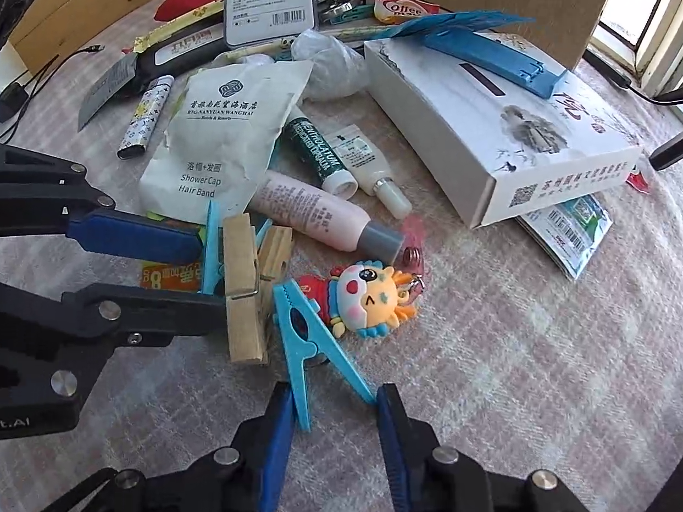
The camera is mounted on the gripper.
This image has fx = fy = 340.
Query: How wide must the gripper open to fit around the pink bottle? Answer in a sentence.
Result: I'd say 1.9 cm.
